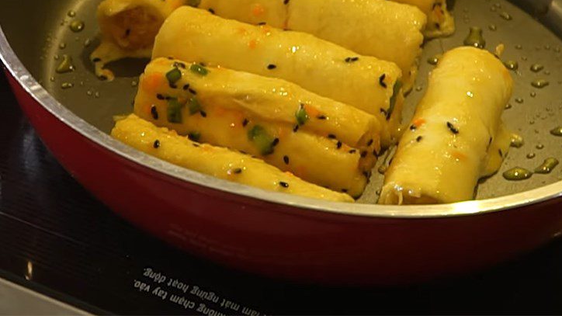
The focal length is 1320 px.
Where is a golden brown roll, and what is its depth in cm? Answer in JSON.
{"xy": [287, 62], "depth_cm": 52.8}
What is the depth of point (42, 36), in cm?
55.8
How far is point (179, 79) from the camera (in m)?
0.510
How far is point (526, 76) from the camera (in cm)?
56.0
